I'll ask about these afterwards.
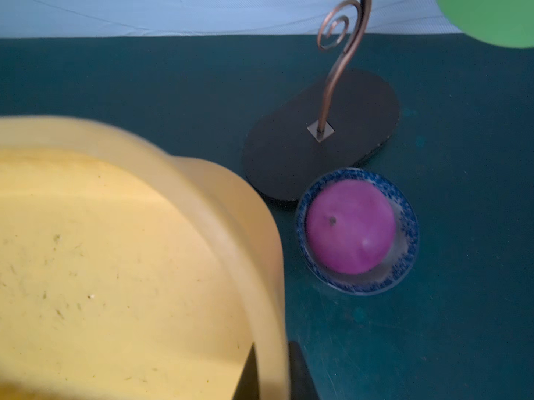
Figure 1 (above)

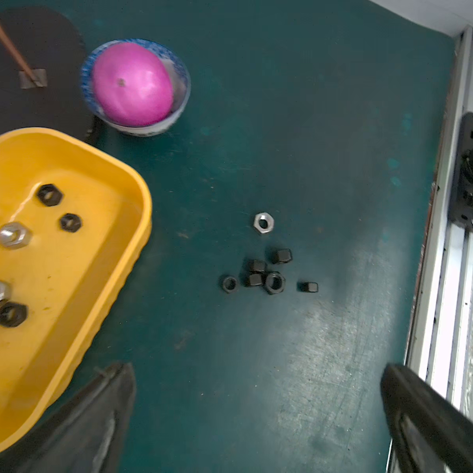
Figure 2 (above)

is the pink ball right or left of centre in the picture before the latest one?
right
